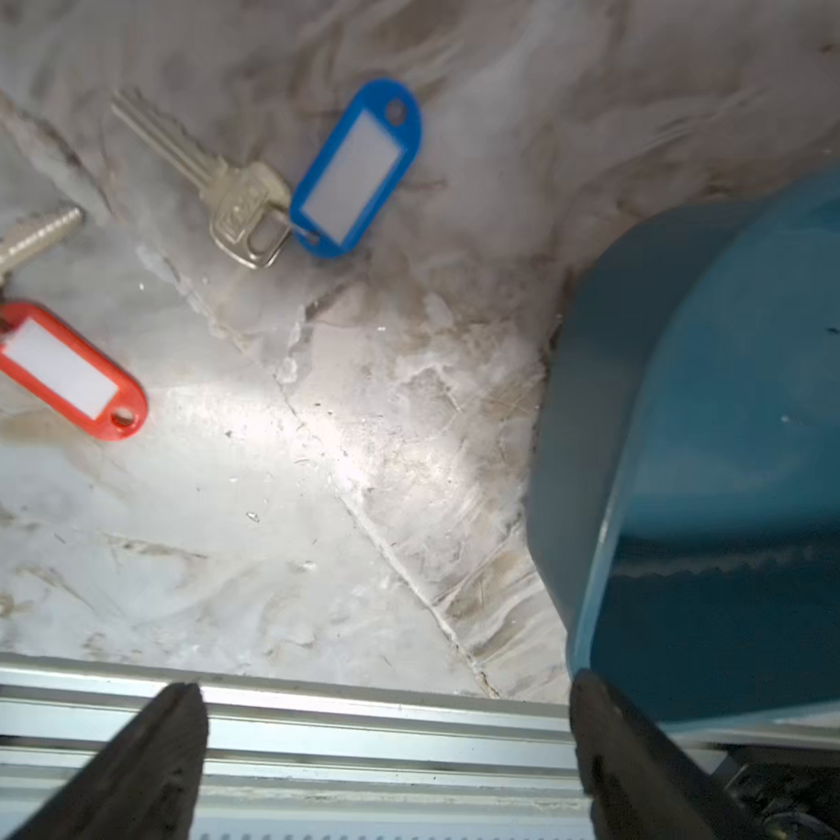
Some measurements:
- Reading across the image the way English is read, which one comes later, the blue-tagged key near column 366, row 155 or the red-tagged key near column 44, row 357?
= the blue-tagged key
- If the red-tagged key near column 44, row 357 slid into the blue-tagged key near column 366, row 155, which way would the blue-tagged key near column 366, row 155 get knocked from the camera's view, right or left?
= right
